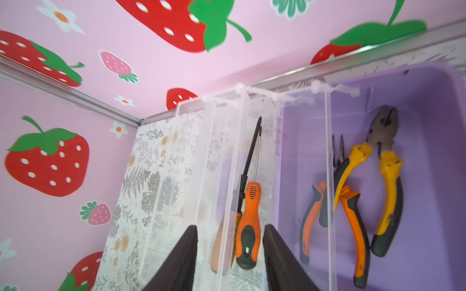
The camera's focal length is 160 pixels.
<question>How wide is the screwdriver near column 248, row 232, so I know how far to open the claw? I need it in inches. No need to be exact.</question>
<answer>1 inch</answer>
